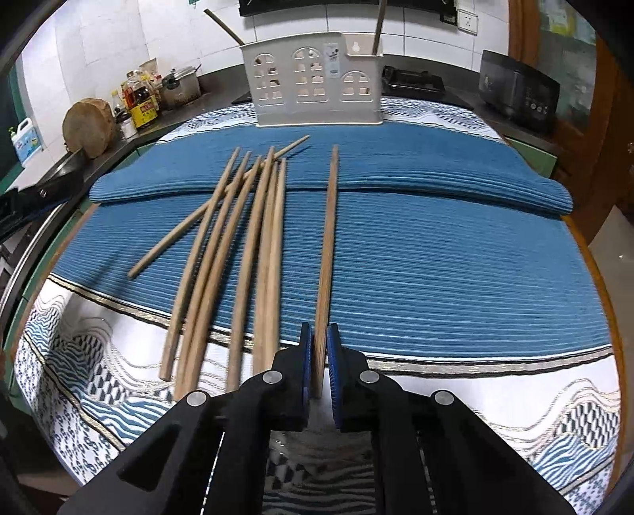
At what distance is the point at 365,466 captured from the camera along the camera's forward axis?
0.085 m

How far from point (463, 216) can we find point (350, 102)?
0.219 meters

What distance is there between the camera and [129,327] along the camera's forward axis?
0.460 feet

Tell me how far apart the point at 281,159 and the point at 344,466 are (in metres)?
0.259

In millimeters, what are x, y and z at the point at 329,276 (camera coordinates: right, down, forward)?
(8, 4, 149)

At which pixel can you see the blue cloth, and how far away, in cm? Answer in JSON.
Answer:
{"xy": [436, 258], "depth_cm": 15.4}

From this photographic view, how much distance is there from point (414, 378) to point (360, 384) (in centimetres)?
5.3

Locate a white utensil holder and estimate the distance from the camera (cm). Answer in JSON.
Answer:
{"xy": [317, 83], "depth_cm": 25.5}

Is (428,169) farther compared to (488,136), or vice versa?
(488,136)

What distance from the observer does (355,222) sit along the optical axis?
0.596 ft

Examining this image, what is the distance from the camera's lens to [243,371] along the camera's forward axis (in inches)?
4.70

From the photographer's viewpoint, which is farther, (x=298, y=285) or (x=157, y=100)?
(x=157, y=100)

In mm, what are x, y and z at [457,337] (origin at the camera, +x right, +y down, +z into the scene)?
(81, 39, 119)

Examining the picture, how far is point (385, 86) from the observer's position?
2.048 feet

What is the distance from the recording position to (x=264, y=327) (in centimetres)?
13.0

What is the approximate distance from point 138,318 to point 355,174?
0.709ft

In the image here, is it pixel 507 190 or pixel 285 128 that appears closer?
pixel 507 190

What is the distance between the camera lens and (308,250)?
168mm

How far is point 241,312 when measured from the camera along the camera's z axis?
136mm

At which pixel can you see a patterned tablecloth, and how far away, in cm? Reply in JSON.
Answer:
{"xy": [495, 396], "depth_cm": 9.3}
